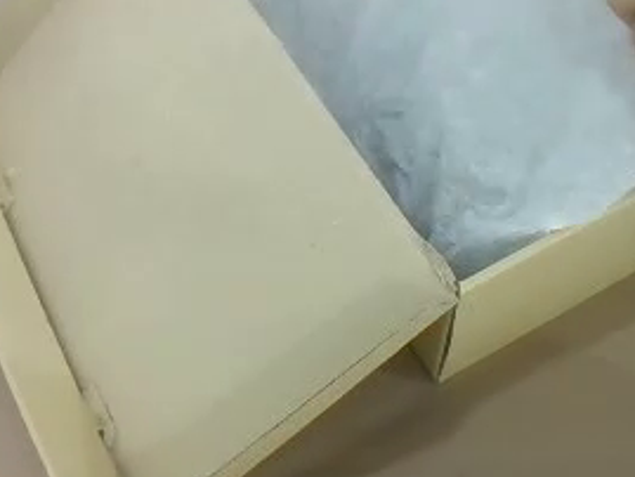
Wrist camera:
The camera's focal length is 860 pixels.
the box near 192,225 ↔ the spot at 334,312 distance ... 3.9 inches
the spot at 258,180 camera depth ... 16.5 inches
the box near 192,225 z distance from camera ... 17.4 inches
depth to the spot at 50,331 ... 20.0 inches
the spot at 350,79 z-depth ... 18.2 inches
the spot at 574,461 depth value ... 16.2 inches
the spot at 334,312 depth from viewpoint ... 15.2 inches
